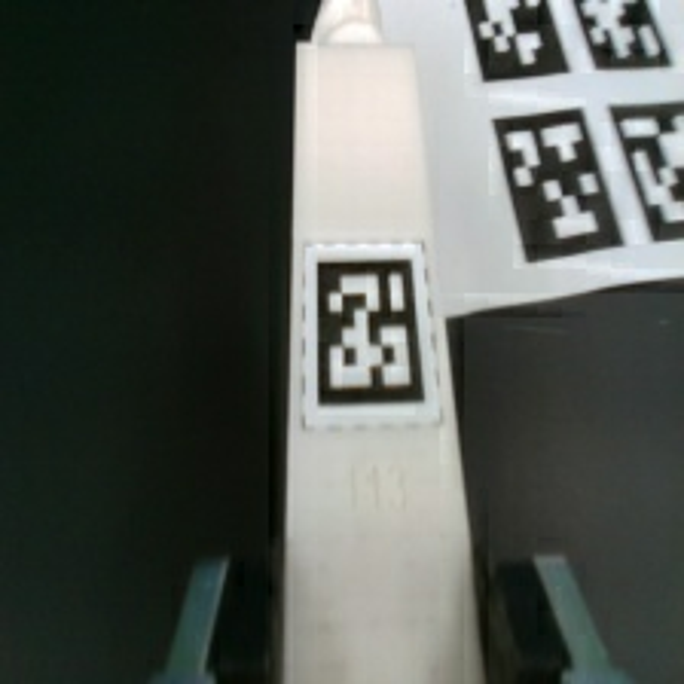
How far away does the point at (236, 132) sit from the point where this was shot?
21.8 cm
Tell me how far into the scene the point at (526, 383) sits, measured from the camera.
19.1 cm
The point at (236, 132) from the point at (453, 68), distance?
10.8 cm
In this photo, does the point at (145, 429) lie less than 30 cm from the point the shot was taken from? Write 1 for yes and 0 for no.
1
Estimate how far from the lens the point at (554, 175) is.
22.5 cm
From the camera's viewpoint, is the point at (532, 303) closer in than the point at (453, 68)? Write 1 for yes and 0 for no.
1
